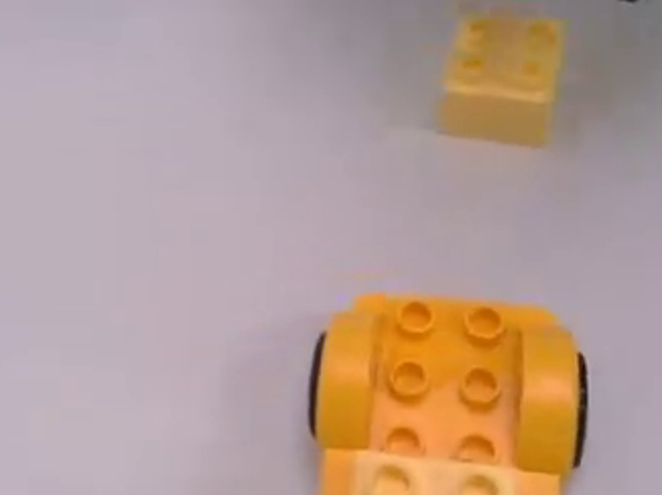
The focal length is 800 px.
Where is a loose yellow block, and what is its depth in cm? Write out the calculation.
Pixel: (498, 96)
Edges: (491, 141), (511, 15)
Size in the image = sqrt((511 - 491)^2 + (141 - 15)^2) = 128 px
Actual size ≈ 3.9 cm
Distance = focal length * actual size / size in the image = 800 * 3.9 / 128 = 24.4 cm
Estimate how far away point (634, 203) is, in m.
0.224
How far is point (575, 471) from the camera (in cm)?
18.7
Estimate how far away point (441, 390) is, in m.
0.181
